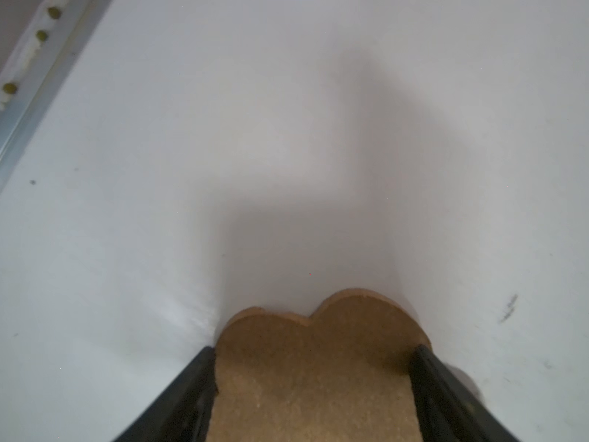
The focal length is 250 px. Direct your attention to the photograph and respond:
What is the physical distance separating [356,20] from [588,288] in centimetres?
12.4

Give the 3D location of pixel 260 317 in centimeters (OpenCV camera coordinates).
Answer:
(-1.1, 3.1, 8.7)

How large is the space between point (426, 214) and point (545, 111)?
0.05 meters

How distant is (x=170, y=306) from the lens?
9.1 centimetres

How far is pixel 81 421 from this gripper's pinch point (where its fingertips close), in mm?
83

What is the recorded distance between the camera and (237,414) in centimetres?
9.1

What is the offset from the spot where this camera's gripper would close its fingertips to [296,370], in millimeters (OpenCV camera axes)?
(-5, 0, -6)

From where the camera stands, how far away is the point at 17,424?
9.6 centimetres

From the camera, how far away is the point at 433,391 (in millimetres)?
75

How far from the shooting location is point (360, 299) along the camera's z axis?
0.279 feet

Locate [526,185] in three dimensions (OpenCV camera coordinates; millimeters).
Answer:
(82, -12, 82)

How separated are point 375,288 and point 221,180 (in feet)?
0.21

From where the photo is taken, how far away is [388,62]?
0.08 m

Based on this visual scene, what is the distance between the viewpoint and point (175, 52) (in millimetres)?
80

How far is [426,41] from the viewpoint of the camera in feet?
0.25

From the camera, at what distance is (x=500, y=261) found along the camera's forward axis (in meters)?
0.09

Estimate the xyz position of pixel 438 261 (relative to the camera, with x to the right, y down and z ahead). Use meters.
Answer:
(0.052, 0.014, 0.086)

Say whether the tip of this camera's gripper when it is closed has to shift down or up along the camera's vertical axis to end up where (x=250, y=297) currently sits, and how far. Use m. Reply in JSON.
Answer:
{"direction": "up", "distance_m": 0.024}

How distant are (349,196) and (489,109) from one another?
0.180ft

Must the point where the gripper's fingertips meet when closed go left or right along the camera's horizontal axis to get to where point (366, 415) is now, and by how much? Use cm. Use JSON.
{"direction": "right", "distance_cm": 2.0}

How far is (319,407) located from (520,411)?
0.265 feet

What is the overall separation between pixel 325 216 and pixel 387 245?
0.96 inches
